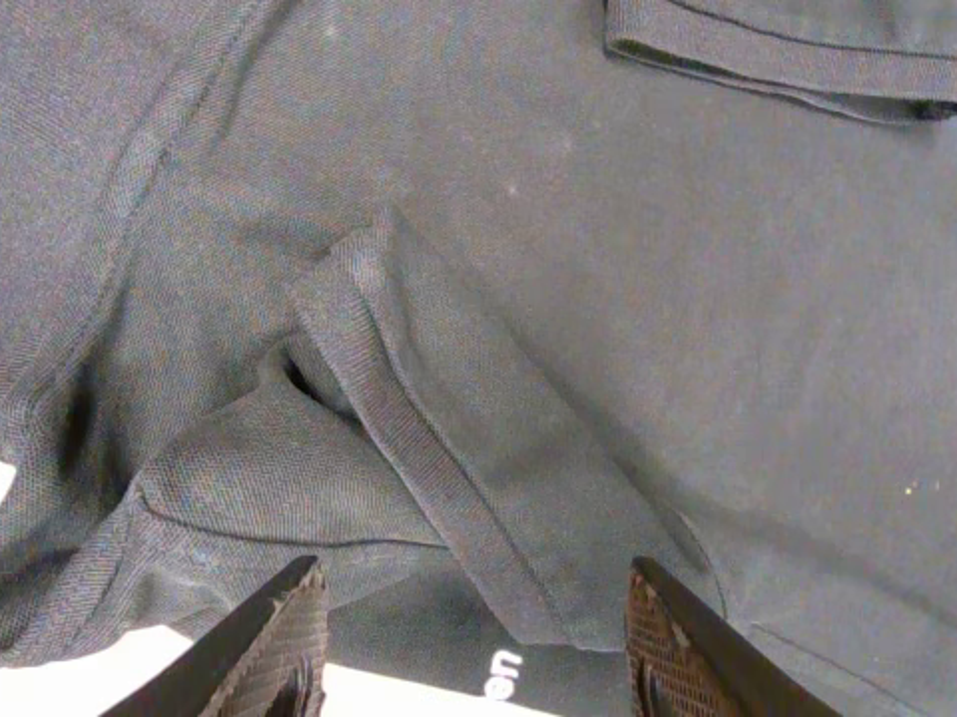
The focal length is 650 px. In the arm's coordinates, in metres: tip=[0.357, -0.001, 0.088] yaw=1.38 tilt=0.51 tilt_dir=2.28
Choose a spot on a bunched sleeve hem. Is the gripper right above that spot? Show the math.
Bunched sleeve hem: at (423, 427)
Where the gripper would land: (381, 473)
Gap right in the image ≈ 0.014 m
Gap up in the image ≈ 0.010 m
Image right, in the arm's axes = (cos(yaw), sin(yaw)) = (cos(1.38), sin(1.38)) = (0.190, 0.982)
Image up, in the arm's axes = (-sin(yaw), cos(yaw)) = (-0.982, 0.190)
Move = gap right * image right + gap up * image up = 0.014 * (0.190, 0.982) + 0.010 * (-0.982, 0.190) = (-0.007, 0.016) m
Goal = tip + move = (0.357, -0.001) + (-0.007, 0.016) = (0.350, 0.015) m
Length of the move = sqrt((-0.007)^2 + 0.016^2) = 0.017 m
Lined up (within 0.02 m)? 0.017 < 0.02, so yes
